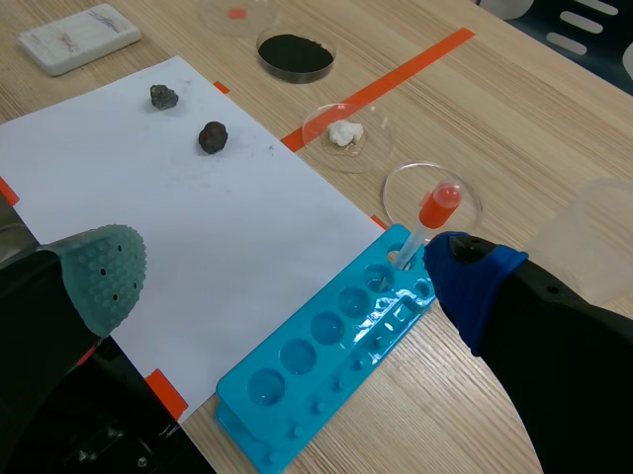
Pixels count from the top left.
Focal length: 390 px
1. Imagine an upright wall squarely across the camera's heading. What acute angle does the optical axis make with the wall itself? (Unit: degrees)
30 deg
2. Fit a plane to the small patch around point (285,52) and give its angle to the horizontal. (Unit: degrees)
2 deg
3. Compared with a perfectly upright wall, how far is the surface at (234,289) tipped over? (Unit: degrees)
90 deg
